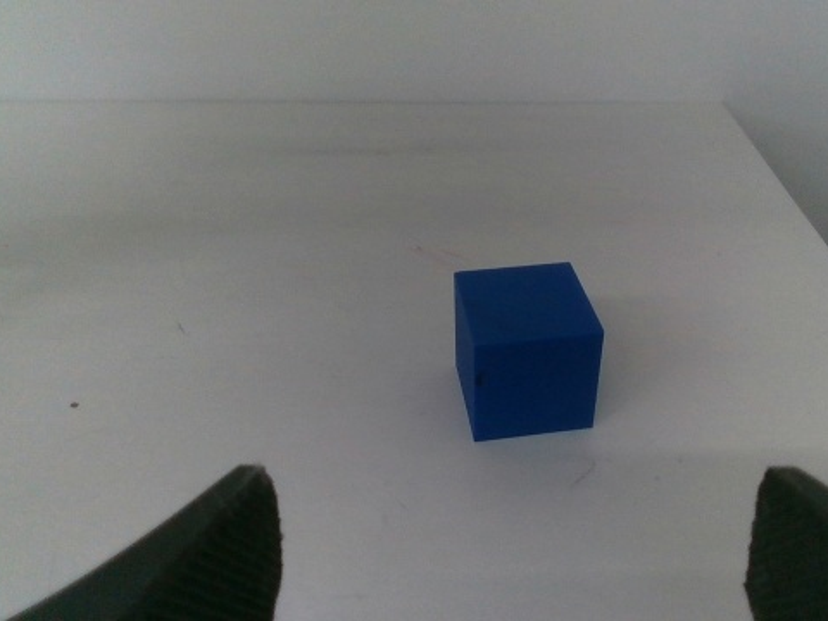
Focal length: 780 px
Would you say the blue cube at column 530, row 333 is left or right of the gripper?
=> right
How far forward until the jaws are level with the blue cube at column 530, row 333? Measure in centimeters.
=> 16.8 centimeters
